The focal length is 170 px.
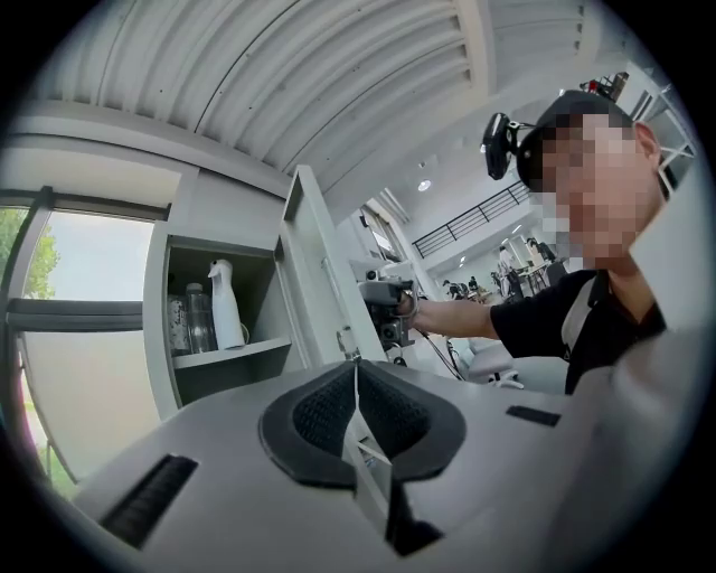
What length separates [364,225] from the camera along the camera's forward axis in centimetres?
258.4

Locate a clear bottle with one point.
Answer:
(197, 318)

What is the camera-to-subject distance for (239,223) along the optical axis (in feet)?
2.872

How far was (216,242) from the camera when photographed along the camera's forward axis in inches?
11.23

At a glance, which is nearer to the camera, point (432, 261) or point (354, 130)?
point (354, 130)

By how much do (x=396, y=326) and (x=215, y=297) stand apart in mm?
367

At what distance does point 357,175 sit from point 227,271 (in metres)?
1.519

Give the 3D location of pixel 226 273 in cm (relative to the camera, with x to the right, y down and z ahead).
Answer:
(-29.5, -2.4, 32.3)

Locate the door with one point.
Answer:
(318, 280)

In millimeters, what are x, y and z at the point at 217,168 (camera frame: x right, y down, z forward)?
(-895, -741, 762)

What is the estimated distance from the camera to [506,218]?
490.5cm

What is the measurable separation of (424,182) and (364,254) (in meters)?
5.062

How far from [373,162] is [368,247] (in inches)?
46.35

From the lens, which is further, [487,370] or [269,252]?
[487,370]

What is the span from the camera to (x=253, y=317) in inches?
20.33

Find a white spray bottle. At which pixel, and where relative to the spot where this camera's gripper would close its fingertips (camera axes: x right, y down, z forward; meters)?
[225, 304], offset (-0.283, -0.010, 0.187)

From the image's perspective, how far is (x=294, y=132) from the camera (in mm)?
939

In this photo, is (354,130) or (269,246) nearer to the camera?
(269,246)

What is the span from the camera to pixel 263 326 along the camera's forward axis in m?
0.484

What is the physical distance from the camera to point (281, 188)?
45.81 inches
